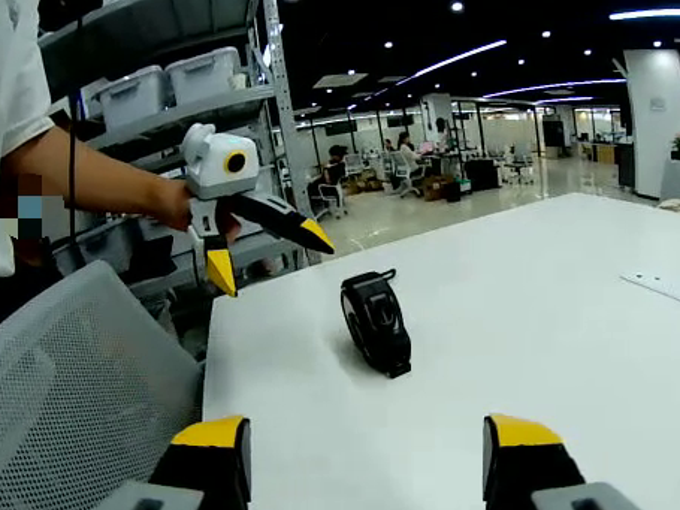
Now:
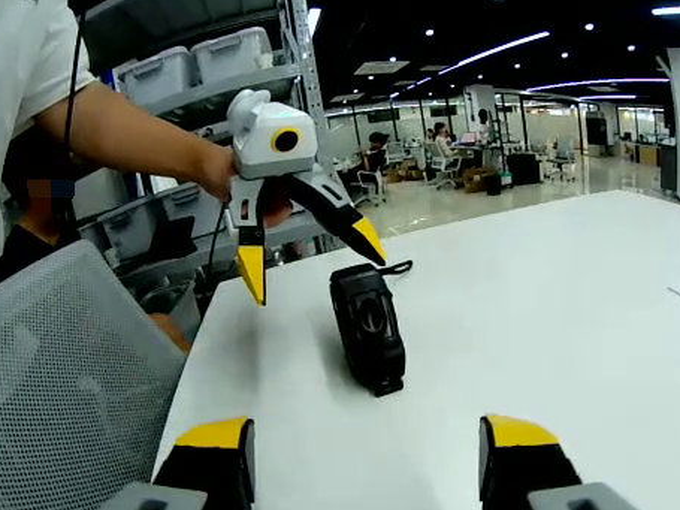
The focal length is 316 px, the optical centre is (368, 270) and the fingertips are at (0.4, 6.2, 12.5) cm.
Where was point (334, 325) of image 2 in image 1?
[341, 326]
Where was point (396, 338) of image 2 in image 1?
[402, 330]
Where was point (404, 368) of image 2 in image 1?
[409, 353]
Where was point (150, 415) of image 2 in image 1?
[177, 423]
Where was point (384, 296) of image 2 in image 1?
[392, 296]
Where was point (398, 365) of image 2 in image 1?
[405, 351]
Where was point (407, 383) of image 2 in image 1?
[412, 365]
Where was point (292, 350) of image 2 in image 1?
[305, 351]
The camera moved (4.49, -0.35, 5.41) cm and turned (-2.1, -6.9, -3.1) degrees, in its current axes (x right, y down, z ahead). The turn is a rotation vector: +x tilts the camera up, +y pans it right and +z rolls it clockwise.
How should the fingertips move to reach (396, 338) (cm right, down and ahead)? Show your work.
In image 1: (402, 330)
Lens distortion: small
Without the rotation = (402, 330) rotated by (2.1, 6.9, 3.1) degrees = (438, 322)
Shift in x = 438 − 396 = 42 px
Pixels from centre = 438 − 368 = 70 px
Depth = (focal length × move right − pixels from centre × move ahead) ÷ shift = (316 × 4.49 − 70 × 5.41) ÷ 42 = (1418.84 − 378.7) ÷ 42 = 1040.14 ÷ 42 = 24.8 cm
Right of the camera = (x − centre x) × depth ÷ focal length = (396 − 368) × 24.8 ÷ 316 = 2.2 cm
Down from the camera = (y − centre y) × depth ÷ focal length = (338 − 270) × 24.8 ÷ 316 = 5.3 cm
From the fingertips = (right, down, depth) − fingertips = (2.2, 5.3, 24.8) − (0.4, 6.2, 12.5) = (1.8, -0.9, 12.3) cm
If I closed now, would that point be between the fingertips? no
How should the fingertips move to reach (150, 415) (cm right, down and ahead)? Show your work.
In image 1: (177, 423)
Lens distortion: too large to triangulate
Depth ≈ 23.1 cm
Right of the camera ≈ -21.4 cm
Down from the camera ≈ 14.1 cm
From the fingertips = (right, down, depth) − fingertips = (-21.4, 14.1, 23.1) − (0.4, 6.2, 12.5) = (-21.8, 7.9, 10.6) cm
If I closed now, would that point be between the fingertips? no
